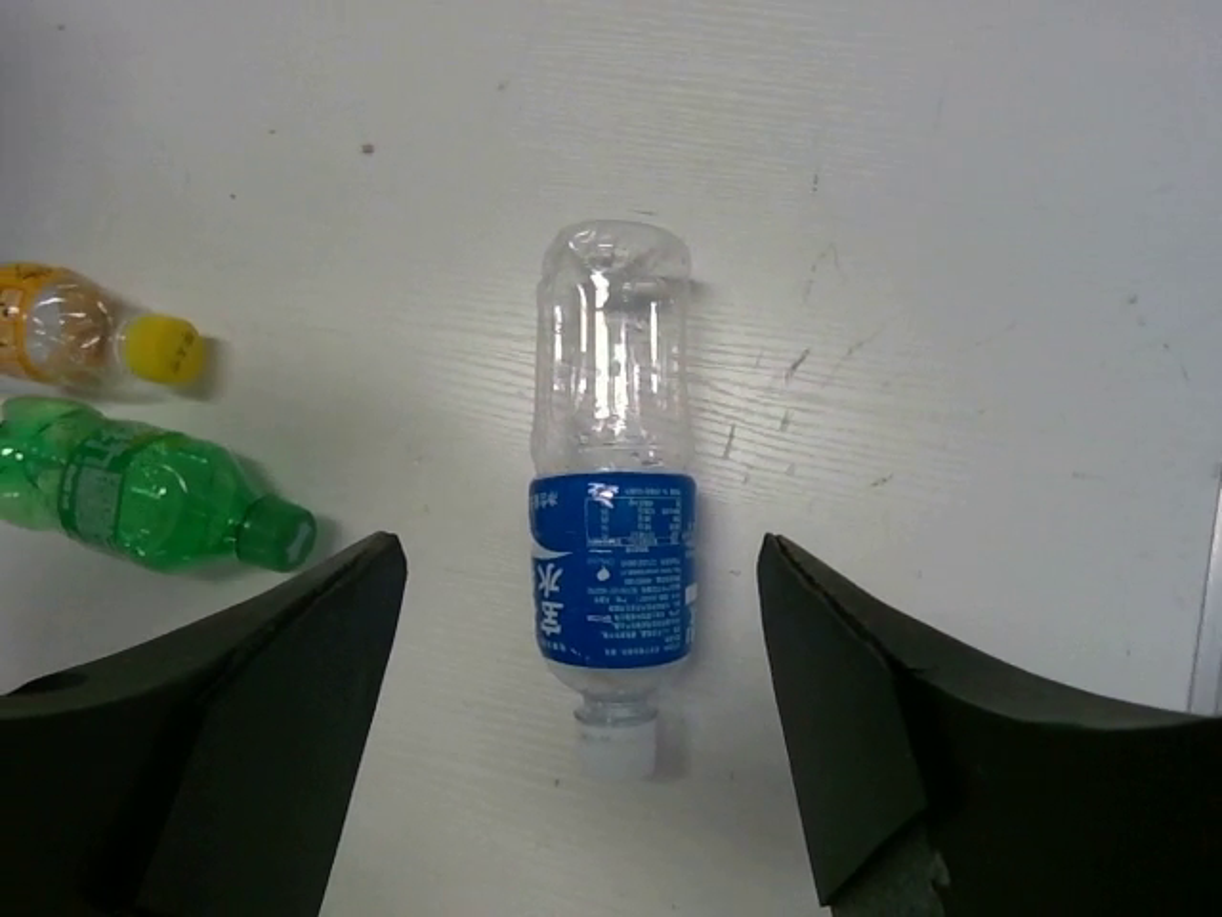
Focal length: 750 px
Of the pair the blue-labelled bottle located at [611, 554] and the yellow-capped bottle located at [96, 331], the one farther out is the yellow-capped bottle.
